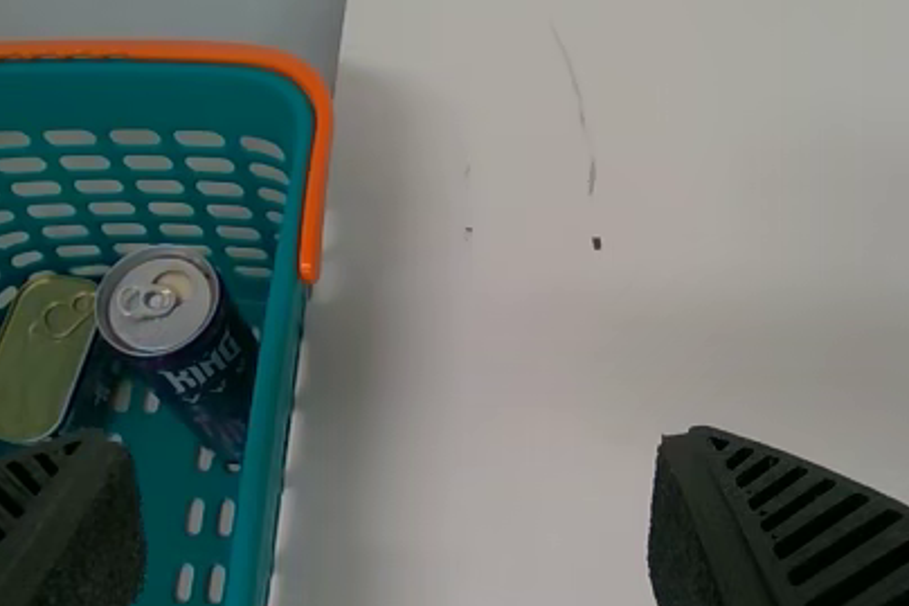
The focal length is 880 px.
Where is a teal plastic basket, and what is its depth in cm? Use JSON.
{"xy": [259, 501], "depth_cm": 29.0}
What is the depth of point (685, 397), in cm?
36.5
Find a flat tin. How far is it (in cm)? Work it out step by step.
Pixel: (32, 363)
Edge pixels: (2, 440), (71, 279)
Size in pixels = sqrt((71 - 2)**2 + (440 - 279)**2) = 175 px
Real size ~ 10.1 cm
Depth = focal length * real size / size in pixels = 880 * 10.1 / 175 = 50.8 cm
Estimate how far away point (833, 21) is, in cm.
43.7
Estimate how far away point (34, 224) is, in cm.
49.4
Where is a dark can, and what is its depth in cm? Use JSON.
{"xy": [194, 354], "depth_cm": 37.7}
